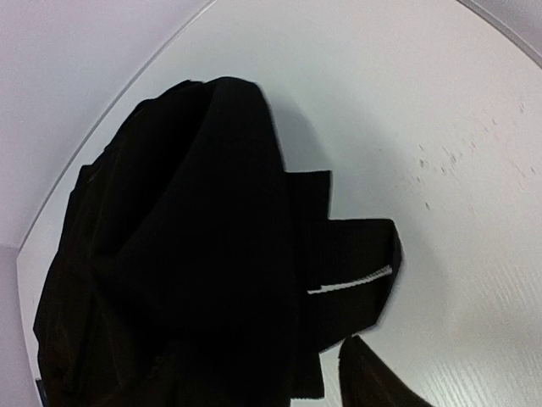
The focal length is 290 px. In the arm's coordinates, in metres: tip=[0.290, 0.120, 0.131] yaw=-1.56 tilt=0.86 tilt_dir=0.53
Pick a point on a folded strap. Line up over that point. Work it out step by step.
Folded strap: pixel (356, 264)
Where the gripper would land: (352, 311)
Gap right in the image: about 0.003 m
Gap up in the image: about 0.035 m
Image right, in the arm's axes = (cos(yaw), sin(yaw)) = (cos(-1.56), sin(-1.56)) = (0.011, -1.000)
Image up, in the arm's axes = (-sin(yaw), cos(yaw)) = (1.000, 0.011)
Move = gap right * image right + gap up * image up = 0.003 * (0.011, -1.000) + 0.035 * (1.000, 0.011) = (0.035, -0.003) m
New position = tip + move = (0.290, 0.120) + (0.035, -0.003) = (0.325, 0.117) m
Distance to move = sqrt(0.035^2 + (-0.003)^2) = 0.035 m
Lined up to begin with (within 0.02 m)? 0.035 >= 0.02, so no
